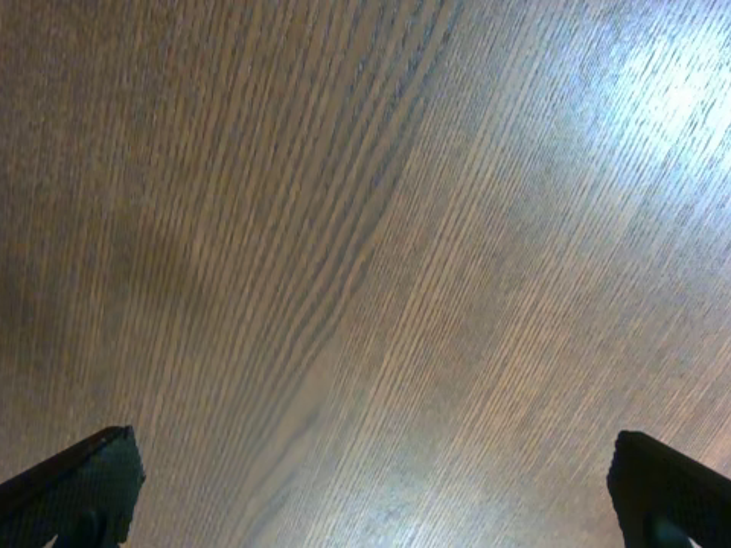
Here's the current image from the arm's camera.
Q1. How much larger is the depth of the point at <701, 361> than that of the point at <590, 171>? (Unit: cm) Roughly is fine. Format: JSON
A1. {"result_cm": 5}

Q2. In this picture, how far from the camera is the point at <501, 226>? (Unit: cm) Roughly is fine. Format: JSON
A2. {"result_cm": 19}

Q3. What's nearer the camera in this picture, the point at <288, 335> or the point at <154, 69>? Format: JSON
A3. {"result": "point at <154, 69>"}

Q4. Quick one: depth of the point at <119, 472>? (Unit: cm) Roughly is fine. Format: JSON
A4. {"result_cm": 9}

